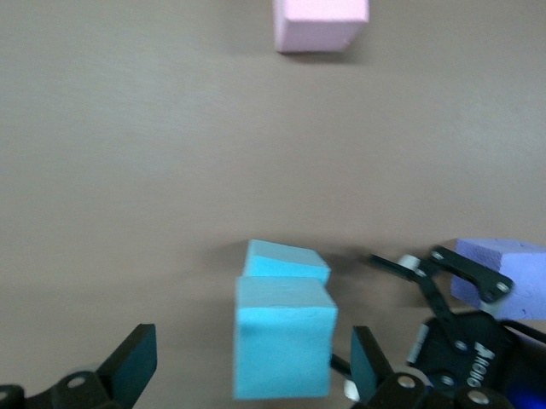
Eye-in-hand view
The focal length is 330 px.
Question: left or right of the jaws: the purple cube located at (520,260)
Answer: Right, no doubt.

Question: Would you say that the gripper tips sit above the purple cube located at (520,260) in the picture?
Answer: No.

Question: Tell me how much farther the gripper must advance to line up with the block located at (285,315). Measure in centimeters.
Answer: Something like 2.3 cm.

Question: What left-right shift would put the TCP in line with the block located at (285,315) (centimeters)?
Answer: 1.6 cm right.

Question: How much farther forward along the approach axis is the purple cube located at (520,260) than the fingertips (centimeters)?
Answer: 12.6 cm forward.

